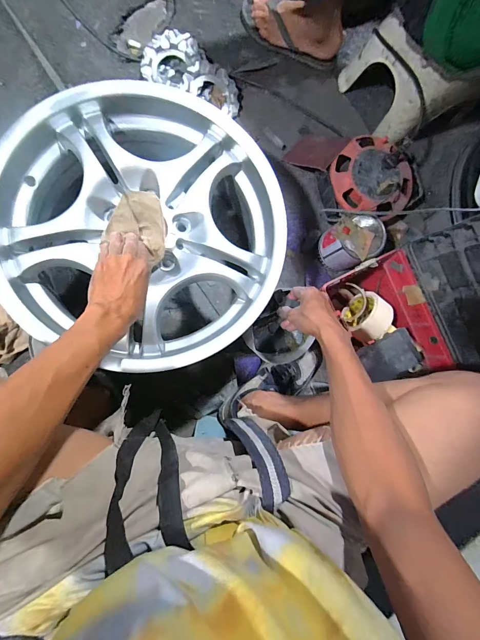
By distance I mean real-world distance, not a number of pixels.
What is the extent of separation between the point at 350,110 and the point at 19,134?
71.7 cm

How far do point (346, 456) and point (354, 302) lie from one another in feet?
1.284

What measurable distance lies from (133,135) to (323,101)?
476mm

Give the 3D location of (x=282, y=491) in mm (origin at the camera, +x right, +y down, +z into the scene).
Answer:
(50, 204, 364)

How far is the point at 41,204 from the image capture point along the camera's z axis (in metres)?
0.528

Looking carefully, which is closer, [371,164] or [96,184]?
[96,184]

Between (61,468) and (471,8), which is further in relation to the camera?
(471,8)

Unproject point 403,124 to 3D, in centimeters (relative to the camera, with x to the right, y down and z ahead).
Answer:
(36.5, -43.8, 68.5)

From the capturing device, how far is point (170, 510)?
1.041ft

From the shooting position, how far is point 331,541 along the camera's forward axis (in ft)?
1.211

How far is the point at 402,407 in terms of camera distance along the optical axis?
1.394 ft

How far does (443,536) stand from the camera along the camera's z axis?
0.934ft

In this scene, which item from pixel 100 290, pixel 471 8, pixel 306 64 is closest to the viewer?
pixel 100 290

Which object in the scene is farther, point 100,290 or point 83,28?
point 83,28

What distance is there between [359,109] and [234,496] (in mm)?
910

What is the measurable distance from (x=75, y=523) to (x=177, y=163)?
1.686 ft

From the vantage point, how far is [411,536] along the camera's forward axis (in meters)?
0.279

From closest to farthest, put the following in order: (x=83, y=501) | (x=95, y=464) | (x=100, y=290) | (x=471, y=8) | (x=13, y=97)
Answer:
1. (x=83, y=501)
2. (x=95, y=464)
3. (x=100, y=290)
4. (x=471, y=8)
5. (x=13, y=97)

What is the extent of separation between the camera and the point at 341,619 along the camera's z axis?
0.220m

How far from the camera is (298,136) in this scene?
731 millimetres

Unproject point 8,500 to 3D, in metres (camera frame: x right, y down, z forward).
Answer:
(-0.183, 0.143, 0.243)

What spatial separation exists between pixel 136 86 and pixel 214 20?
1.332 ft

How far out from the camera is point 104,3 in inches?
26.87
